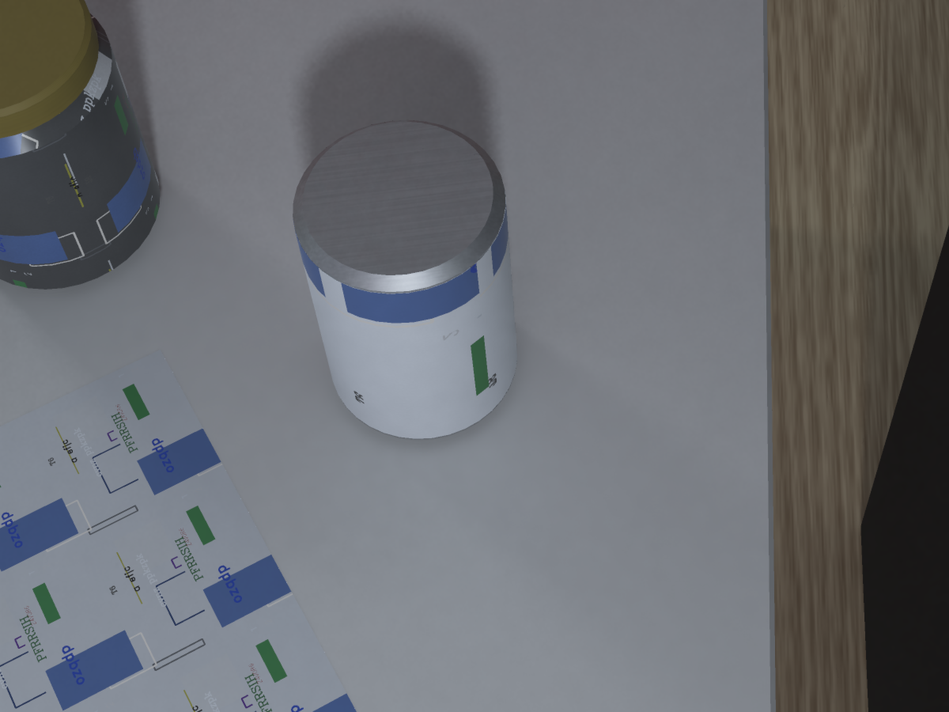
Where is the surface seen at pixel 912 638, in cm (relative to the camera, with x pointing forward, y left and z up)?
(111.9, -28.4, -18.3)

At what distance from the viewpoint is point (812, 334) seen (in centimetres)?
148.7

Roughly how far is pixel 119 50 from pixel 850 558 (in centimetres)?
80.6

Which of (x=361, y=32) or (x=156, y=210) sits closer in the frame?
(x=156, y=210)

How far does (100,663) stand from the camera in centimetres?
62.8

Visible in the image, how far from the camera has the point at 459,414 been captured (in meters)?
0.65

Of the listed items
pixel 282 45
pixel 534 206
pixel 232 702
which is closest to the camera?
pixel 232 702

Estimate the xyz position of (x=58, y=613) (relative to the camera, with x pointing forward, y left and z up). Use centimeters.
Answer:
(63.9, 15.4, -9.5)

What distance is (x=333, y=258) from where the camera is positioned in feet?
1.91

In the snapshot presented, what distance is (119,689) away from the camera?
0.62m

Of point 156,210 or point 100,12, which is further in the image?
point 100,12

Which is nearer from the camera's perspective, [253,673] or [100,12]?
[253,673]

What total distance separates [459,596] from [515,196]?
18.4 centimetres

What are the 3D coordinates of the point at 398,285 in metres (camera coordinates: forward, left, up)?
(0.578, 0.026, 0.023)

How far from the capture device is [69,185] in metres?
0.66

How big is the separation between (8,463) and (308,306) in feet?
0.44

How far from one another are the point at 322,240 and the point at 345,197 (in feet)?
0.06

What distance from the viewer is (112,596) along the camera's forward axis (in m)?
0.64

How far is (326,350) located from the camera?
65.3 centimetres

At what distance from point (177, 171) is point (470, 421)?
185mm

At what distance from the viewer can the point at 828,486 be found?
140.9cm

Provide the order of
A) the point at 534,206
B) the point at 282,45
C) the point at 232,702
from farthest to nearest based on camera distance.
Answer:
1. the point at 282,45
2. the point at 534,206
3. the point at 232,702
